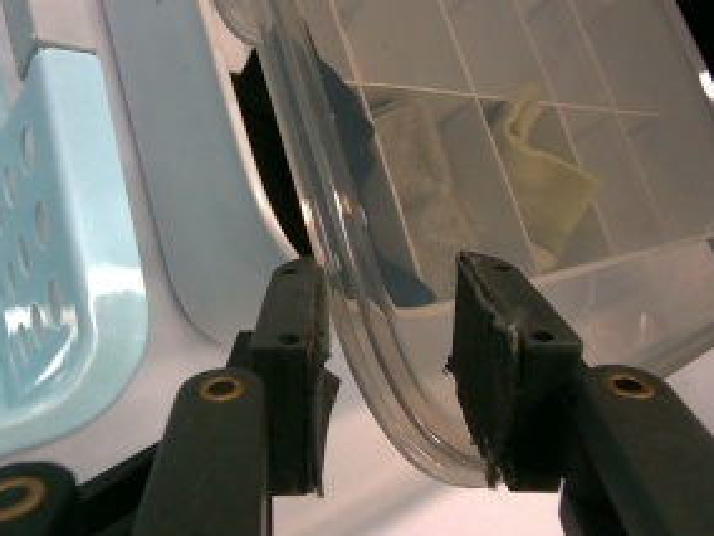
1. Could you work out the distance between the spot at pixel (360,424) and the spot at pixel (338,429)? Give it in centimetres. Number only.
1.1
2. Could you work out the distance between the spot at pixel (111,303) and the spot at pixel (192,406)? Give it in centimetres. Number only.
3.1
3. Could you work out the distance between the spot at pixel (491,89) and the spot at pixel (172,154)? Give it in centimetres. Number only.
13.9
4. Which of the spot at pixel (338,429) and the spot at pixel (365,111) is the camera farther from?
spot at pixel (338,429)
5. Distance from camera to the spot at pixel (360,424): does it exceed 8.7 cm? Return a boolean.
True
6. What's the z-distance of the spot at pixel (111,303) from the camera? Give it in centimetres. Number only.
8.7
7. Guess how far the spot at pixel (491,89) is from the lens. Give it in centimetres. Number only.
22.9
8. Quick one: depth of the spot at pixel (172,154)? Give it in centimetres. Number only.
15.4
